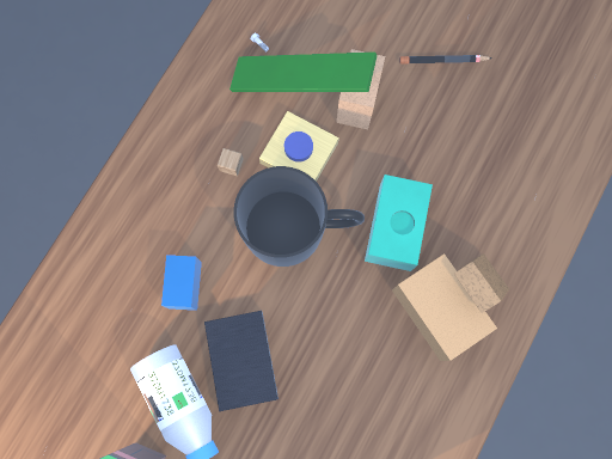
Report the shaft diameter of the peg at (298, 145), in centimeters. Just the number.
3.2
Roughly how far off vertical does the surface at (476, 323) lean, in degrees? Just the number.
90
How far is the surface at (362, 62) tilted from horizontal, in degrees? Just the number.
27
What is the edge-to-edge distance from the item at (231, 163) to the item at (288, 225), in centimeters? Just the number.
3.4
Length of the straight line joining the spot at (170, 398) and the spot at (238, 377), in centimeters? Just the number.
7.2
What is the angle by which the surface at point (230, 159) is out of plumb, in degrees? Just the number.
90
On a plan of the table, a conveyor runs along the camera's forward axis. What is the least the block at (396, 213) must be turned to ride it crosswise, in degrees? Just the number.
78
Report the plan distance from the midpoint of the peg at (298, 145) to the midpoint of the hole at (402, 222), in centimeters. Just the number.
14.0
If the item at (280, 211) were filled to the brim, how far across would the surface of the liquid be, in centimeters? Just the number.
8.7
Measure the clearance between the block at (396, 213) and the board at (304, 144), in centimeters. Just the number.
6.4
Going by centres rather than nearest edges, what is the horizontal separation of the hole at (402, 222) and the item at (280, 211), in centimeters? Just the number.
12.5
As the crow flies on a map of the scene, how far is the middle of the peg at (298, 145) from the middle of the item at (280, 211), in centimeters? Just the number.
8.7
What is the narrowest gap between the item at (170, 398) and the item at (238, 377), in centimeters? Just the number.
0.8
